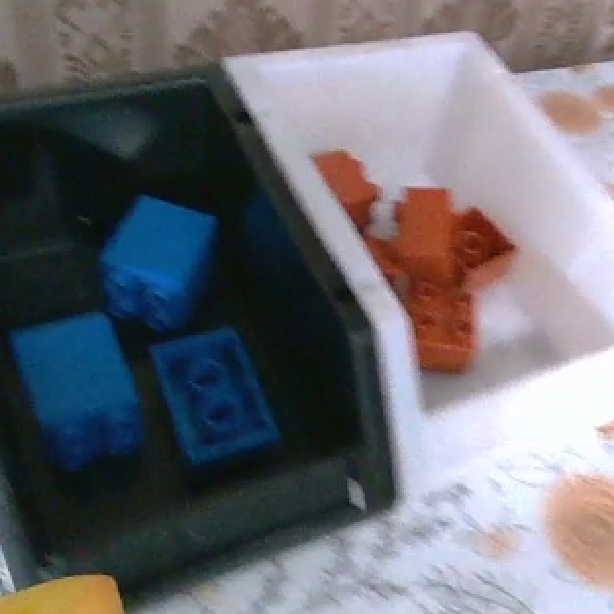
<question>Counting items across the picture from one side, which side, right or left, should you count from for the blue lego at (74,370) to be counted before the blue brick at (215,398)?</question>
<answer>Left.</answer>
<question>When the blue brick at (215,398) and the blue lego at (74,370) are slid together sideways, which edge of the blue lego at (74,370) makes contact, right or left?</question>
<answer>Right.</answer>
